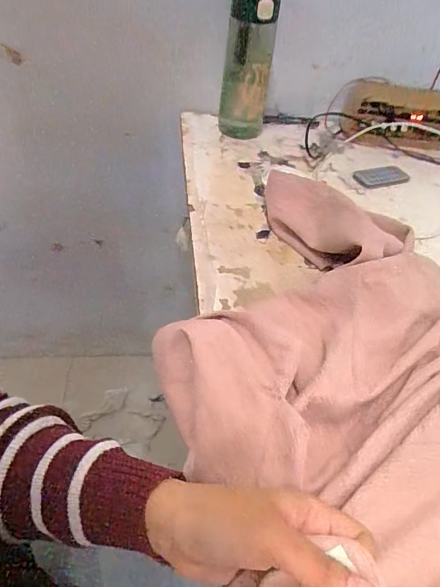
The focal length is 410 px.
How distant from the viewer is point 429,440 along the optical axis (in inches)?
11.10

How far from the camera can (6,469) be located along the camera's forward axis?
0.28 metres

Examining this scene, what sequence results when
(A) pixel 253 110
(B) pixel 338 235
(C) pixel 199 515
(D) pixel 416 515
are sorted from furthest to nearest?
(A) pixel 253 110
(B) pixel 338 235
(D) pixel 416 515
(C) pixel 199 515

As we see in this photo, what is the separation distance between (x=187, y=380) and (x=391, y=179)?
1.593 ft

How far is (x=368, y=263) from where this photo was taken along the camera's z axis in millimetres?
374

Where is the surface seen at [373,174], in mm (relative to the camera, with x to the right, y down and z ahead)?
(237, -184, 633)

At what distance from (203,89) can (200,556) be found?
0.66 meters

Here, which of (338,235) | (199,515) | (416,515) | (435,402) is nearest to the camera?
(199,515)

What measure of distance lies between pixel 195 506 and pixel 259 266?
0.29 m

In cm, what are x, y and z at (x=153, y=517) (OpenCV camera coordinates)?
(-3.8, 12.8, 23.6)

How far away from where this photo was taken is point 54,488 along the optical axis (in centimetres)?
26.9

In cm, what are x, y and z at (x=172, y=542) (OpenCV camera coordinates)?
(-2.6, 13.8, 23.0)

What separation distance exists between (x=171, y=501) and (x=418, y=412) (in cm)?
18.2

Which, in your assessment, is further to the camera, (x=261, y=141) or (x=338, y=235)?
(x=261, y=141)

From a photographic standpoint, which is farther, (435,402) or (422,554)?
(435,402)

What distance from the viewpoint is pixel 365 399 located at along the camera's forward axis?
1.027ft

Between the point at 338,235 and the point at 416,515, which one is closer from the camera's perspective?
the point at 416,515

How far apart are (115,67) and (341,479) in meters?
0.53

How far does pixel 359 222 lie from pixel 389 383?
184 millimetres

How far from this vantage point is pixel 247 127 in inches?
27.90

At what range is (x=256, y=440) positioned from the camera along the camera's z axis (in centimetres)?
29.7

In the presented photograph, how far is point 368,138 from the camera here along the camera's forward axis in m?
0.71

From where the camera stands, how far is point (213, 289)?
0.44 metres
